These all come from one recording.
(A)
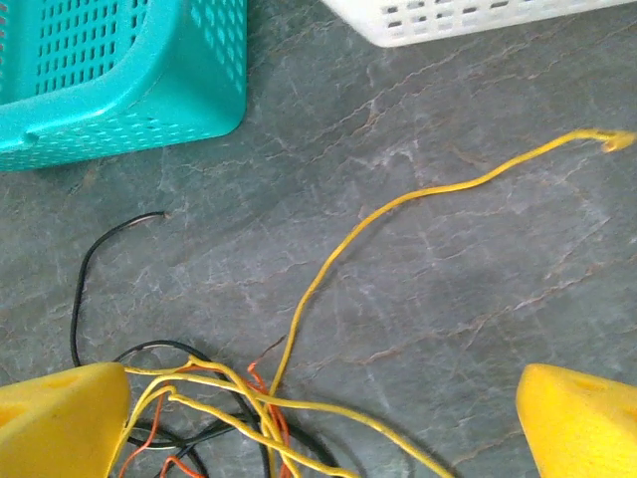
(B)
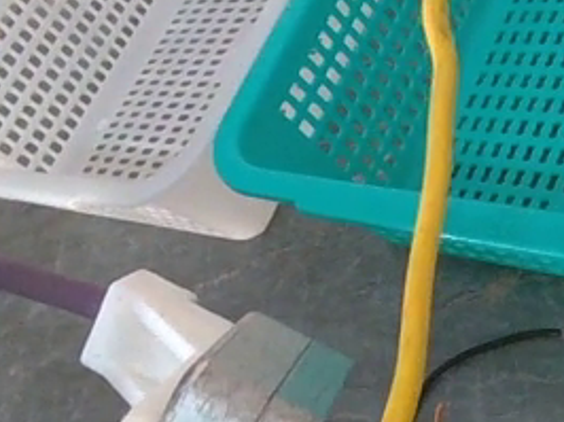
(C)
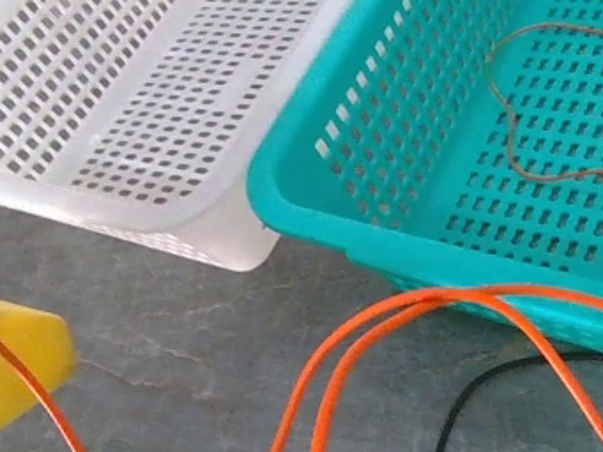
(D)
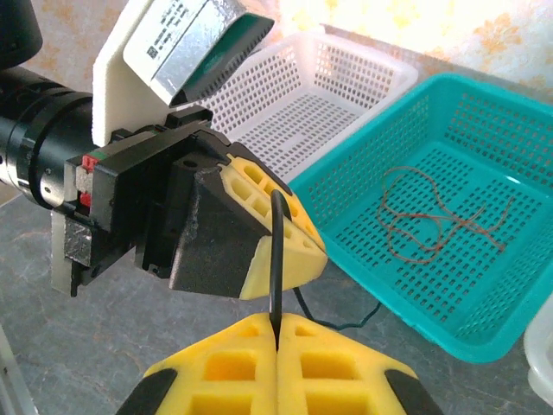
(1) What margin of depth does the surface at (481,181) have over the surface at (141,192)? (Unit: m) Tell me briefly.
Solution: Around 0.368 metres, I think.
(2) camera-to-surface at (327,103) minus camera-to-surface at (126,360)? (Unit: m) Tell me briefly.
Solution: Approximately 0.246 metres.
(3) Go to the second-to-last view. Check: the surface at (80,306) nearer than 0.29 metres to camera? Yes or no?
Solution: No.
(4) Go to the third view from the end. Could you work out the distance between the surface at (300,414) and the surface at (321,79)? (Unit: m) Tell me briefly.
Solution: Best guess: 0.286 metres.
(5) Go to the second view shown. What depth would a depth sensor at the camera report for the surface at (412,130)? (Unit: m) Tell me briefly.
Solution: Maybe 0.441 metres.
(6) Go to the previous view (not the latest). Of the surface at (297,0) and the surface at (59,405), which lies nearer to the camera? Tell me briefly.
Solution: the surface at (59,405)
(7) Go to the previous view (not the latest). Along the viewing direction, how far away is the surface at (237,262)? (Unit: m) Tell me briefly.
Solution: That's 0.373 metres.
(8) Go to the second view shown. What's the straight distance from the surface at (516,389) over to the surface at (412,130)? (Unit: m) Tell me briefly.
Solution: Approximately 0.155 metres.
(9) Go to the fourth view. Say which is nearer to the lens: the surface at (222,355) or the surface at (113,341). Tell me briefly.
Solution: I'd say the surface at (222,355).
